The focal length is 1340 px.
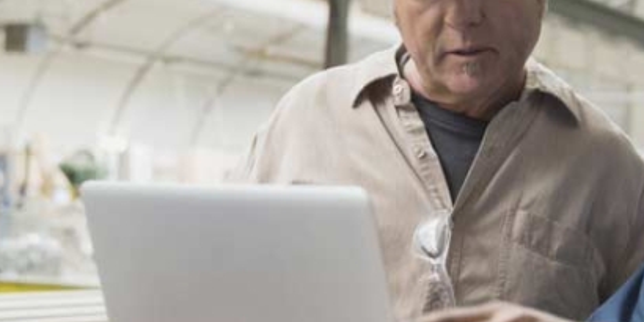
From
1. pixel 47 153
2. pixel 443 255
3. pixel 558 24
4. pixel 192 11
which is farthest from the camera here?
pixel 192 11

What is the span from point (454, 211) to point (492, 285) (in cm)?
13

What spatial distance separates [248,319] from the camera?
127 centimetres

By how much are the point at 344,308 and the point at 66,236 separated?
703cm

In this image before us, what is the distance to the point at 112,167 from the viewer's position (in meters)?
10.4

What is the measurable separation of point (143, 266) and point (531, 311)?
428mm

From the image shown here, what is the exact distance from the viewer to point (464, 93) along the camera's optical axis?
207 centimetres

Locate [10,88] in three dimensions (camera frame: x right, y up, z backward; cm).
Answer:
(-341, 80, -1524)

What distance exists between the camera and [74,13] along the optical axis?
14.4 metres

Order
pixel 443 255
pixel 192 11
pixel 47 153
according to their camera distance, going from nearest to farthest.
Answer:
pixel 443 255 → pixel 47 153 → pixel 192 11

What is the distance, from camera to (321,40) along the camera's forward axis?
16860 mm

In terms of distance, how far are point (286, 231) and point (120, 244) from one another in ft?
0.98

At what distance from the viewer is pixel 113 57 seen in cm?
1586

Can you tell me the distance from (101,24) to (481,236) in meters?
13.2

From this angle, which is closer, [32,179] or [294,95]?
[294,95]

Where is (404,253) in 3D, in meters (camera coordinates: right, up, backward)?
(0.13, -0.14, -2.08)

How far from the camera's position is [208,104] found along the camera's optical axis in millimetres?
17581

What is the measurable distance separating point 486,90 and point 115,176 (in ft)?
24.6

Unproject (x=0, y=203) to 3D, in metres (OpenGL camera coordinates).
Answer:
(-1.90, -0.25, -8.24)

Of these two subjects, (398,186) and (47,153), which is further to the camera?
(47,153)

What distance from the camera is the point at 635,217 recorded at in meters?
2.18

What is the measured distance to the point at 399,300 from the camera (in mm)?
2087
